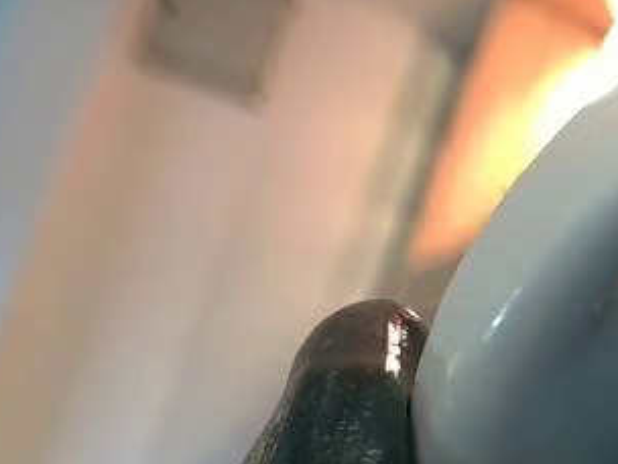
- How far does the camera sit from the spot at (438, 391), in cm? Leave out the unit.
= 6.4
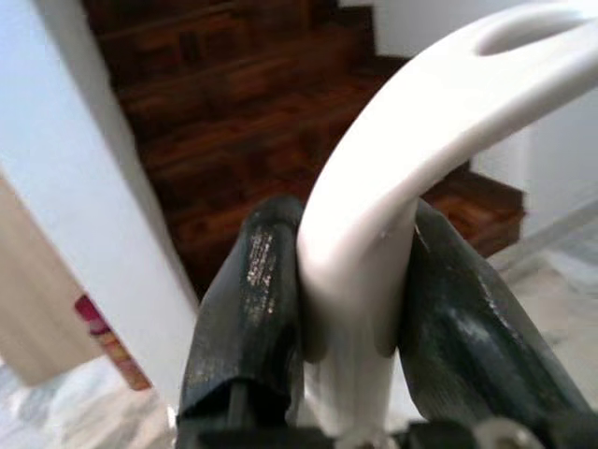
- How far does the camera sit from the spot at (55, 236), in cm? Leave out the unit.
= 58.5
